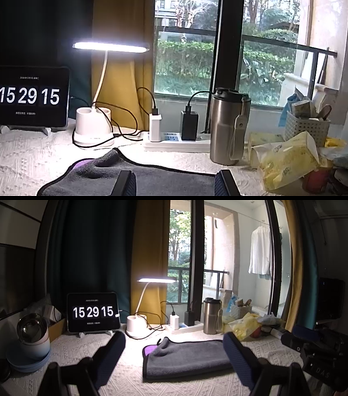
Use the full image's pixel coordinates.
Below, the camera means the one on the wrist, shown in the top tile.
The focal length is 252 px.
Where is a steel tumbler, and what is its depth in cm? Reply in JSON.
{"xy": [227, 126], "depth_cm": 53.8}
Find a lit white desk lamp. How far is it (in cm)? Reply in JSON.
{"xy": [97, 125], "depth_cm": 63.0}
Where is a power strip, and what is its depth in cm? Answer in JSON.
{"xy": [174, 143], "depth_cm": 61.1}
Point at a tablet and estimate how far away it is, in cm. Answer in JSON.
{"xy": [28, 96], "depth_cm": 62.5}
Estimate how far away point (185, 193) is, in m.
0.42
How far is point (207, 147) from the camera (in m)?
0.62
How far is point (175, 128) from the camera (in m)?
0.72
